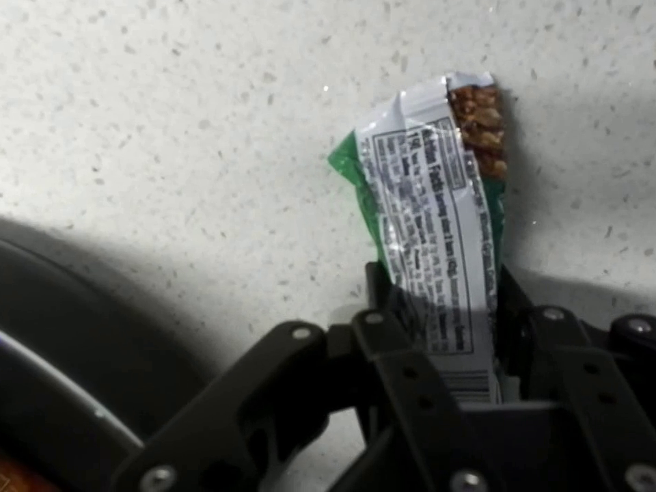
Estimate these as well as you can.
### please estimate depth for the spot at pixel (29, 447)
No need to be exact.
Roughly 24 cm.

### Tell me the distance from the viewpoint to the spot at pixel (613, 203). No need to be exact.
Roughly 15 cm.

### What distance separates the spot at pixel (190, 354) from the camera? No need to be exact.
Roughly 21 cm.

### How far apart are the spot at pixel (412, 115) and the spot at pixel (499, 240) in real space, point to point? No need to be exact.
Roughly 4 cm.

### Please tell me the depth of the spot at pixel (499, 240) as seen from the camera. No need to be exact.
Roughly 15 cm.

